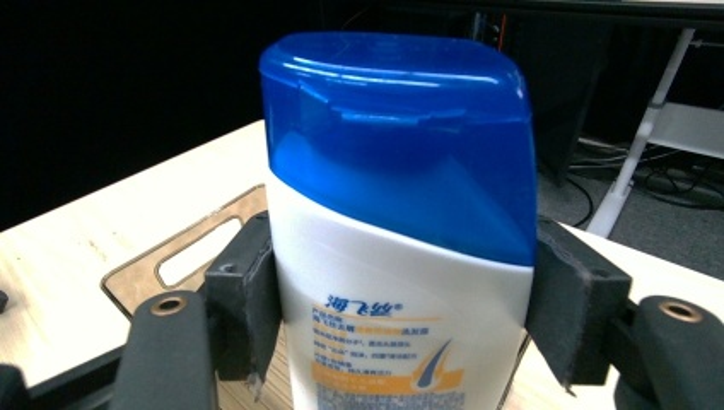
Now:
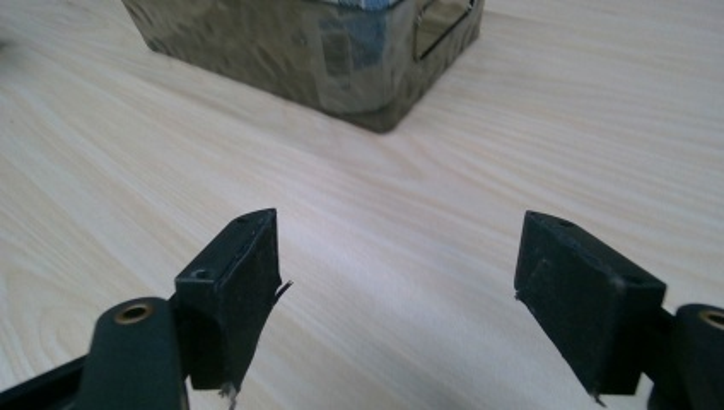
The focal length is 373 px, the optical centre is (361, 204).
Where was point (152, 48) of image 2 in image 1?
hidden
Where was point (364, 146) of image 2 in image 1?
out of view
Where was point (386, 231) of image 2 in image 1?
out of view
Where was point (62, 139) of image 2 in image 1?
out of view
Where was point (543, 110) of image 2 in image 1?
out of view
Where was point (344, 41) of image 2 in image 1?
out of view
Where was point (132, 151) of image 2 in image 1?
out of view
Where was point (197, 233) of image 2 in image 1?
out of view
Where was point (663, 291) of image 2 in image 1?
on the gripper
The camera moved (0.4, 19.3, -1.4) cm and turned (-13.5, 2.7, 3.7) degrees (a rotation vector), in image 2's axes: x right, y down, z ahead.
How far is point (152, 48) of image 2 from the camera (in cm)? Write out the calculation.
Match in image 1: hidden, so can't triangulate
Estimated depth ≈ 32.8 cm
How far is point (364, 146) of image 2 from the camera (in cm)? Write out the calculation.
Match in image 1: out of view, so can't triangulate
Estimated depth ≈ 23.2 cm
